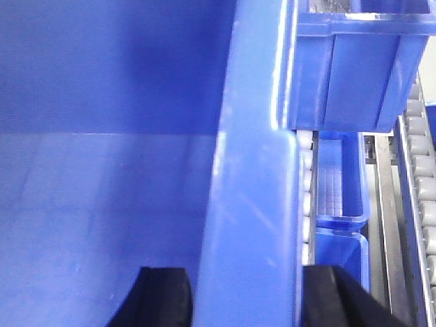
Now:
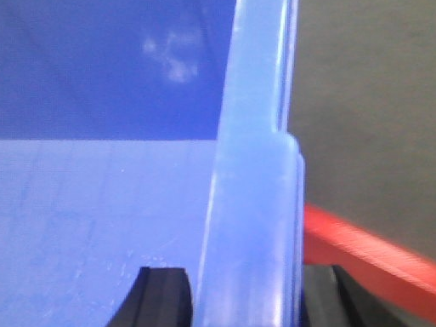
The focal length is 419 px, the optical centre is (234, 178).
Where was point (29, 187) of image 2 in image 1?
[30, 183]
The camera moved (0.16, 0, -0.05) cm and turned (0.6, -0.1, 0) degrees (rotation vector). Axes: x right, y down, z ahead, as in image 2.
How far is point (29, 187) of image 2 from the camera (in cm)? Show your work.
Same point in image 1: (30, 183)
Lens distortion: small
Corrected for the turn = (30, 183) rotated by (-0.6, 0.1, 0) degrees = (31, 187)
Disparity in x = 31 − 29 = 2 px, too small to triangulate
Estimated depth ≈ 31.4 cm
